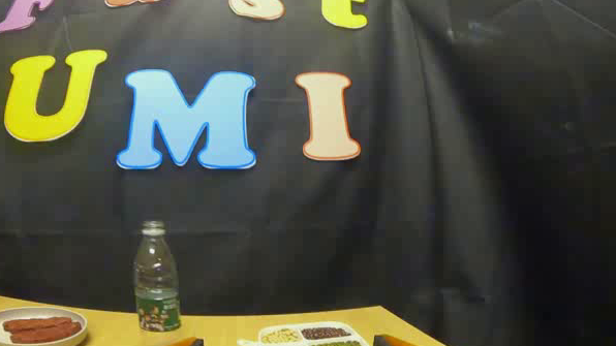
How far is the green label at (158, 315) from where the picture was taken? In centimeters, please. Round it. 39 centimeters
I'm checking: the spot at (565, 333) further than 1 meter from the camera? No
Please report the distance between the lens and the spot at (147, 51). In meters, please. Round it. 0.84 meters
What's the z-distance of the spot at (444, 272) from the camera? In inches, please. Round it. 32 inches
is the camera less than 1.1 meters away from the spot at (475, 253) Yes
